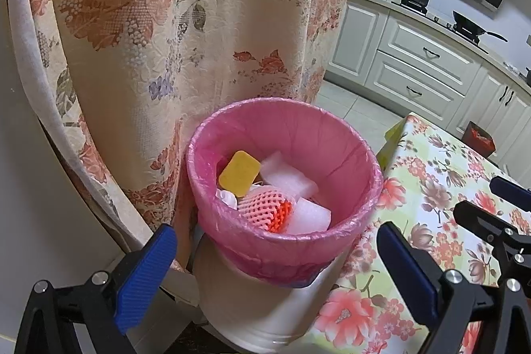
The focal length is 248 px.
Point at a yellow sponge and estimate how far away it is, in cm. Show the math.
Location: (239, 172)
Opposite edges: (226, 165), (252, 183)
Size in pixels = sqrt((252 - 226)^2 + (183 - 165)^2) = 32 px
True size: about 5.1 cm
Depth = focal length * true size / size in pixels = 248 * 5.1 / 32 = 39.5 cm
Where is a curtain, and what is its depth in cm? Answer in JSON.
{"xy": [159, 14], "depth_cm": 14.5}
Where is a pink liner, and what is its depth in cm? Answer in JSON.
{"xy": [290, 134], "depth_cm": 41.7}
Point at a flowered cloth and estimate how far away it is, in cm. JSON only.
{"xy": [418, 183], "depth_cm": 40.2}
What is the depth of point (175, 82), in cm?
22.9
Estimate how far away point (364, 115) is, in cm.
166.2
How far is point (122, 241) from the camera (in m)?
0.234
